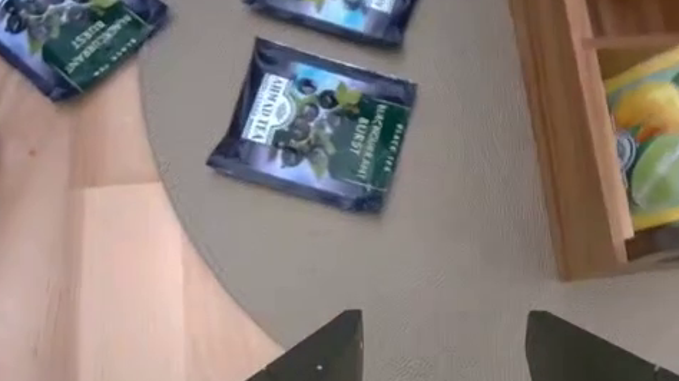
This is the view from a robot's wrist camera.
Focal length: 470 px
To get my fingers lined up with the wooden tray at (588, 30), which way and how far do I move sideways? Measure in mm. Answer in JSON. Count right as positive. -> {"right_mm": 56}
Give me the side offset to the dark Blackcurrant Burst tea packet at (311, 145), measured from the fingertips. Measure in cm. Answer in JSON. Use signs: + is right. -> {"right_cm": -5.3}
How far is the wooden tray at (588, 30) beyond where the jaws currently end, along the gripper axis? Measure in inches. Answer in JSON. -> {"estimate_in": 3.8}
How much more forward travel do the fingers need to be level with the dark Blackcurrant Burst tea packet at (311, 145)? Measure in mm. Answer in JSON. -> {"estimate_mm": 108}
